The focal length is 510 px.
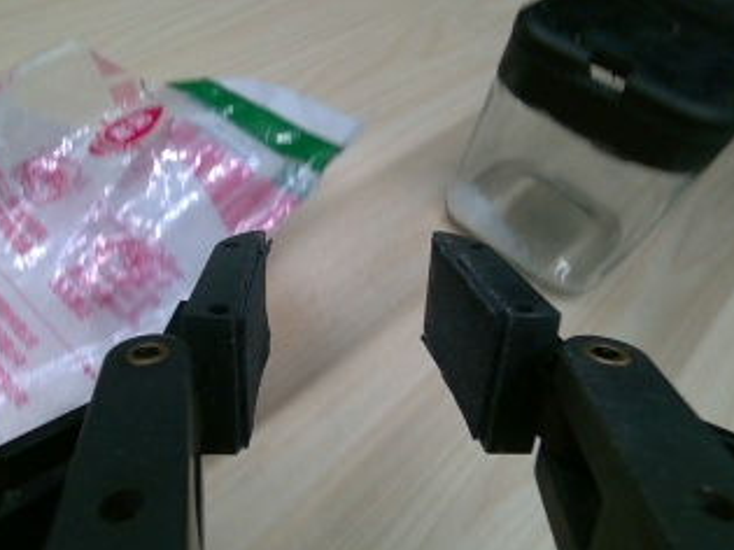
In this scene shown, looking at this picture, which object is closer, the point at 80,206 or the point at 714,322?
the point at 80,206

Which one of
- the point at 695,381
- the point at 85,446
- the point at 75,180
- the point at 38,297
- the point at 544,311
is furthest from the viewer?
the point at 695,381

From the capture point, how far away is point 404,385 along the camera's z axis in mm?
177

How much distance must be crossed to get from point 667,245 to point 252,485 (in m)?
0.210

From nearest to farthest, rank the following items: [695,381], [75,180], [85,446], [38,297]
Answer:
[85,446] < [38,297] < [75,180] < [695,381]

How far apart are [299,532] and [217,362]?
9.0 cm

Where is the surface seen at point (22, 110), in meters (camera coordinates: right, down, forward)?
(-0.112, -0.054, 0.153)

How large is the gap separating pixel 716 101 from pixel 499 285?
4.21 inches

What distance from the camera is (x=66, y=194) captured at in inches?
5.97

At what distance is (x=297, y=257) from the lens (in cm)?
20.1

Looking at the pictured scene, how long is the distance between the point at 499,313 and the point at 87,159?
145 mm

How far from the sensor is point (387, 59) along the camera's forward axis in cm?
30.8

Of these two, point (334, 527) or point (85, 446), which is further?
point (334, 527)

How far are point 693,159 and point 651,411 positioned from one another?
0.116 m

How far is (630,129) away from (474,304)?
98mm

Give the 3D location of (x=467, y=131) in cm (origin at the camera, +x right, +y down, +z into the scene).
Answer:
(5.2, -7.6, 27.5)

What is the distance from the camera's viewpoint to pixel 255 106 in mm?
174

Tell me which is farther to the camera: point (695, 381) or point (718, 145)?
point (695, 381)

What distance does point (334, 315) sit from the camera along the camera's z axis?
0.188 metres

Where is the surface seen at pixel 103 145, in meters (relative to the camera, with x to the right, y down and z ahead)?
(-0.089, -0.044, 0.163)

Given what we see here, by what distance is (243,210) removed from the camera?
152mm

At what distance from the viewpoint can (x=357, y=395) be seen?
17.2 cm

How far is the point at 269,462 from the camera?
153mm
